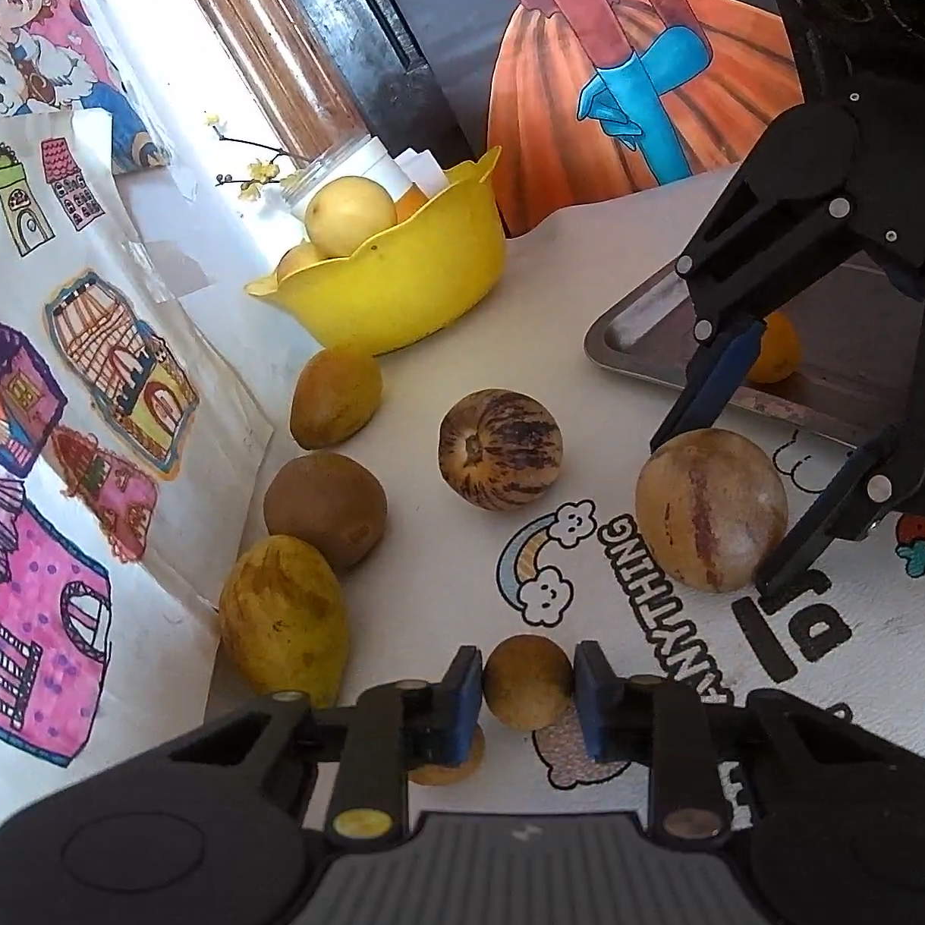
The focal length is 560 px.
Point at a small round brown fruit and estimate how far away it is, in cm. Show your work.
Position in the image: (526, 679)
Endpoints: (527, 634), (527, 731)
Size in pixels = 731 - 634 = 97 px
True size ≈ 2.8 cm
Depth = focal length · true size / size in pixels = 560 · 2.8 / 97 = 16.2 cm
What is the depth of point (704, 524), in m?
0.151
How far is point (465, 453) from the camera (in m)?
0.215
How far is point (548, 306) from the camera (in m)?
0.362
